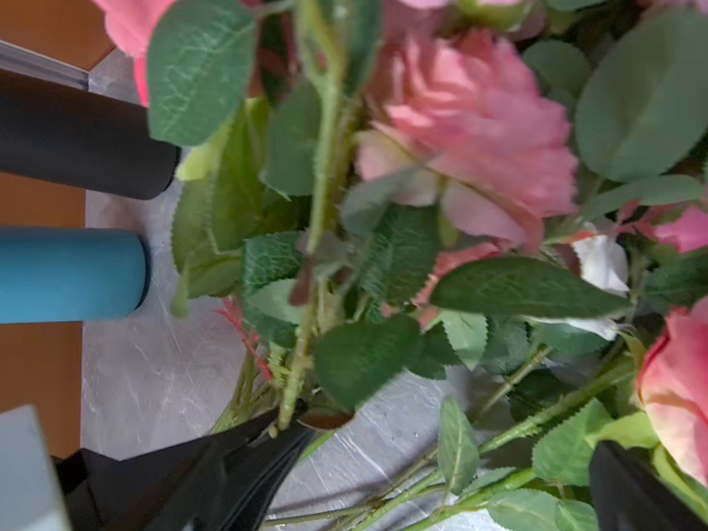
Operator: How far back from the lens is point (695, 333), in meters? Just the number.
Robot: 0.113
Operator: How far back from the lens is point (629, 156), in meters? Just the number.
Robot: 0.112
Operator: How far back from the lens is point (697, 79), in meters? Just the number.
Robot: 0.091
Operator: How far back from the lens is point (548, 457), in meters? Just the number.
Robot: 0.169
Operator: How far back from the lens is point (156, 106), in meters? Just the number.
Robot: 0.079
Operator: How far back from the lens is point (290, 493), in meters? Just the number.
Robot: 0.338
